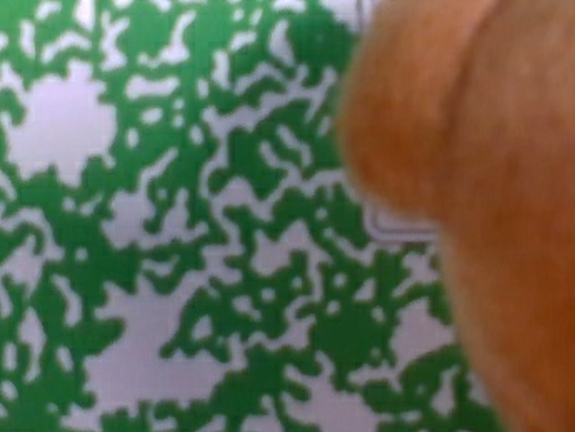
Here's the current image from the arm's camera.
Q1. Does the spot at (120, 52) fall at a range of less than 9in from the camera? Reply YES or NO.
A1. YES

Q2. 3.2in: is the spot at (35, 329) farther than that from the camera? Reply YES or NO.
A2. YES

Q3. Range to the spot at (192, 212)?
A3. about 4.3in

Q4. Determine the distance from the spot at (192, 212) to the spot at (120, 52).
A4. about 0.7in

Q5. i need the depth for the spot at (367, 279)
A5. about 4.3in

